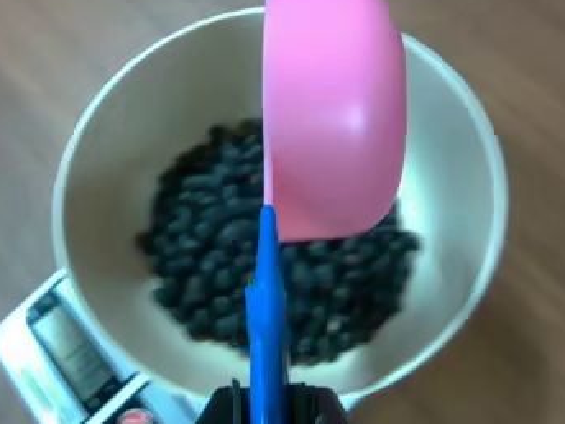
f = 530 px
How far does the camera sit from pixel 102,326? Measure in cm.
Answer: 18.5 cm
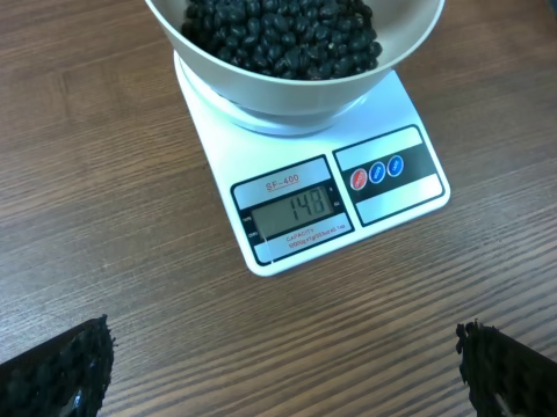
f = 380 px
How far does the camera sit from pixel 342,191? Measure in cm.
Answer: 25.1 cm
